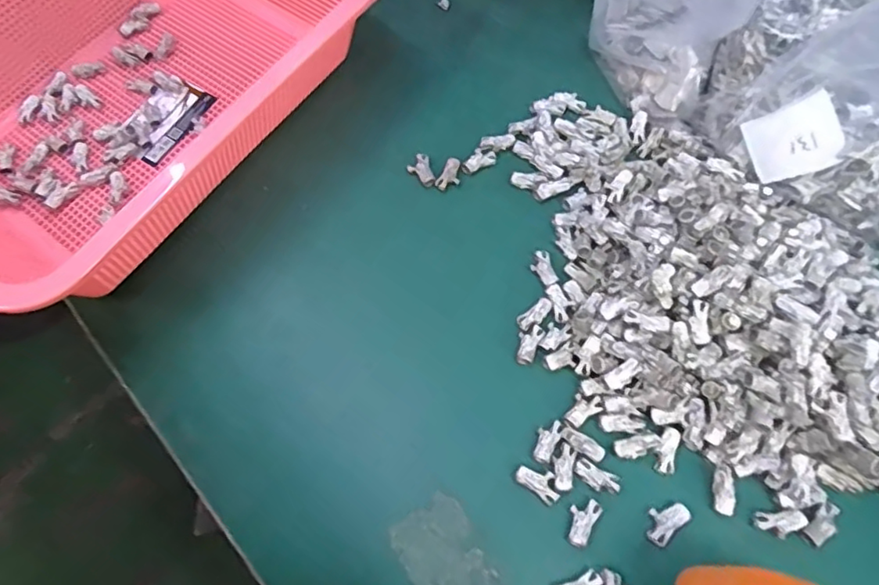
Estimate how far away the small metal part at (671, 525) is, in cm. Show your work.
Edge pixels: (666, 506), (666, 546)
Actual size ≈ 2.0 cm
Size in pixels = 546 − 506 = 40 px
Focal length ≈ 600 px
Distance from the camera = focal length × actual size ÷ size in pixels = 600 × 2.0 ÷ 40 = 30.0 cm
